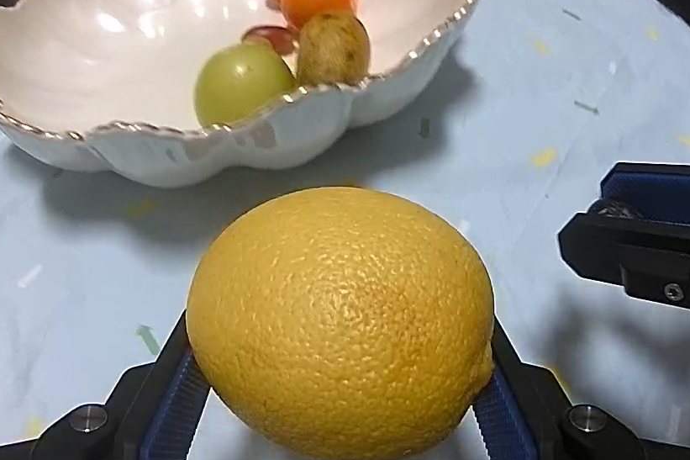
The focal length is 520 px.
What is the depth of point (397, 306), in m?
0.076
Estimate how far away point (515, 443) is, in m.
0.075
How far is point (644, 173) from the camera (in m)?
0.129
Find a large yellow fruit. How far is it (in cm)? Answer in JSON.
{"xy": [340, 314], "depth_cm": 7.5}
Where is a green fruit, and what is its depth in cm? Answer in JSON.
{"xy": [247, 76], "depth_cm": 21.6}
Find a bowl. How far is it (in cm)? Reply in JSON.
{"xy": [83, 71], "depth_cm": 28.6}
